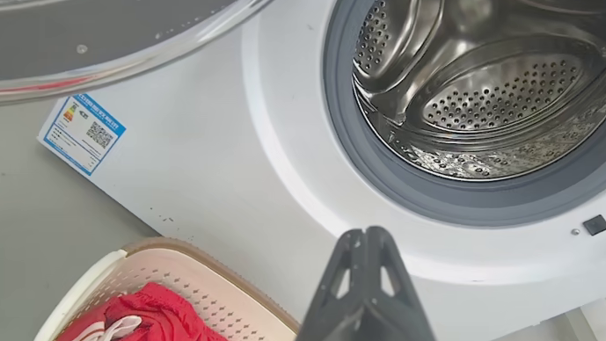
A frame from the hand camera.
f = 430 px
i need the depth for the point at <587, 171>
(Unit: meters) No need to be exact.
About 0.43 meters.

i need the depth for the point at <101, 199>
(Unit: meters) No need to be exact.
About 0.64 meters.

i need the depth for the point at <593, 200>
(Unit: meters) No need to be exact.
About 0.43 meters.

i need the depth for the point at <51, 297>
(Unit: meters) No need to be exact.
About 0.53 meters.

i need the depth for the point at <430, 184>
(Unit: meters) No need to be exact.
About 0.51 meters.

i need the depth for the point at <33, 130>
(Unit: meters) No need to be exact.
About 0.64 meters.

